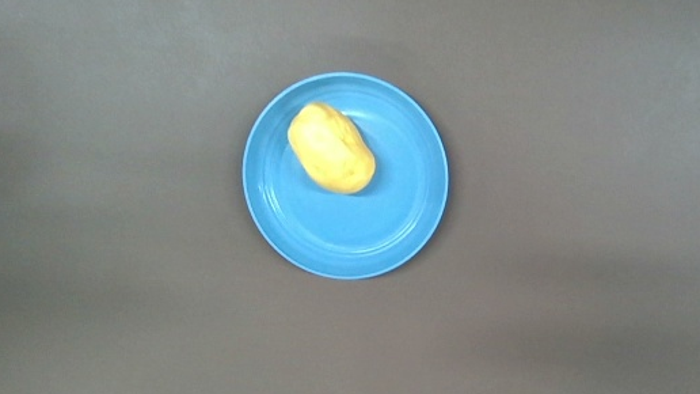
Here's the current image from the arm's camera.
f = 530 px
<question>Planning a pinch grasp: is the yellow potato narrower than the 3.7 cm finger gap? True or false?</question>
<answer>false</answer>
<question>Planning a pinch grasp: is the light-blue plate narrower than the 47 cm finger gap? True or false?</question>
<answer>true</answer>
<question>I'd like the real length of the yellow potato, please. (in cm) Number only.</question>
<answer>9.0</answer>
